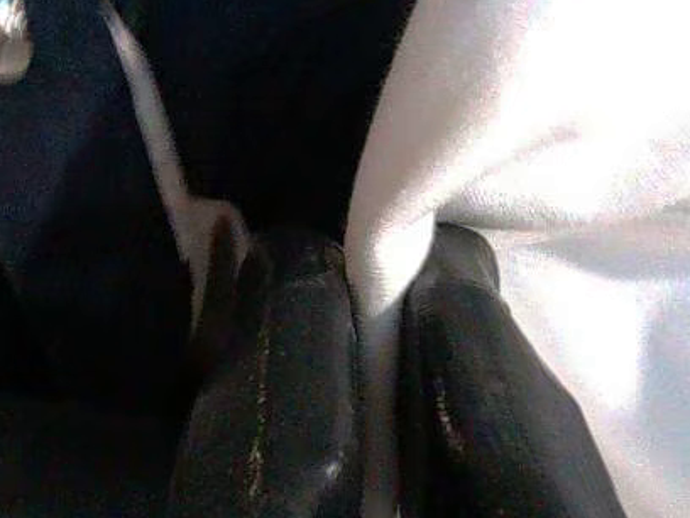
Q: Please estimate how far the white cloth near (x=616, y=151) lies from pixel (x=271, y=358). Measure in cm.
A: roughly 4.3 centimetres
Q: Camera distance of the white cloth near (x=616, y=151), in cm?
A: roughly 7.5 centimetres
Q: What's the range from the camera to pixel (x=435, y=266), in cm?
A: roughly 7.4 centimetres
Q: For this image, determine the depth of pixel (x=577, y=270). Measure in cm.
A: roughly 10.0 centimetres
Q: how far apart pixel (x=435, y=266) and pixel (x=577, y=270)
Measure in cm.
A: roughly 3.5 centimetres
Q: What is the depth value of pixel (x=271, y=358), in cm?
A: roughly 6.4 centimetres
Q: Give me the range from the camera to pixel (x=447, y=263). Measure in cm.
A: roughly 7.4 centimetres
